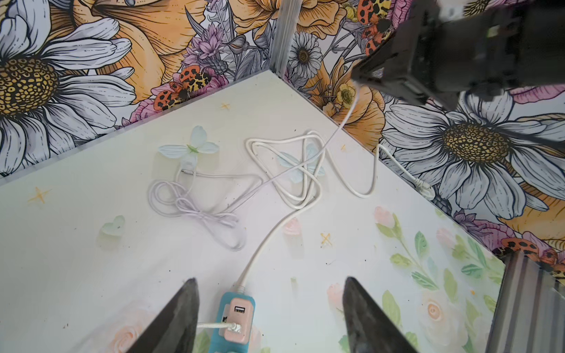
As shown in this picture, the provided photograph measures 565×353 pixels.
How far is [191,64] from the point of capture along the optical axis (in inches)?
20.00

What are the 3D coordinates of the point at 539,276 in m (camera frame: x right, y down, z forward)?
(0.517, 0.186, 0.505)

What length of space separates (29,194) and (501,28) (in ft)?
2.023

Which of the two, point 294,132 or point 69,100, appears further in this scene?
point 294,132

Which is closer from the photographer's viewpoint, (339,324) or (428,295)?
(339,324)

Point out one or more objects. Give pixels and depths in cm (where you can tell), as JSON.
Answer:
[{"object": "thin white charging cable", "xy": [200, 213]}, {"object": "blue power strip", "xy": [216, 352], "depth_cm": 29.9}]

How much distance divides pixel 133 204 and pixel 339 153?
1.449 feet

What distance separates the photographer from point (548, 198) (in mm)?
448

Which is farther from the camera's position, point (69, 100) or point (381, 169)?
point (381, 169)

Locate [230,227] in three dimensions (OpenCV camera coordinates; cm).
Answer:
(-9.4, 8.3, 41.6)

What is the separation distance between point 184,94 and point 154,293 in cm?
41.2

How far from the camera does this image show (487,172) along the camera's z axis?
19.40 inches

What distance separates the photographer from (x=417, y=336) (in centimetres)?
39.4

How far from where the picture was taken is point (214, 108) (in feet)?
1.823

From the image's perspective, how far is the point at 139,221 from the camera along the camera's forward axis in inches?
15.19

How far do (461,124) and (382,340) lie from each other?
54.7cm

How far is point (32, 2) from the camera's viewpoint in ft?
0.897

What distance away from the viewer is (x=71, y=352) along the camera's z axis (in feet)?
0.954
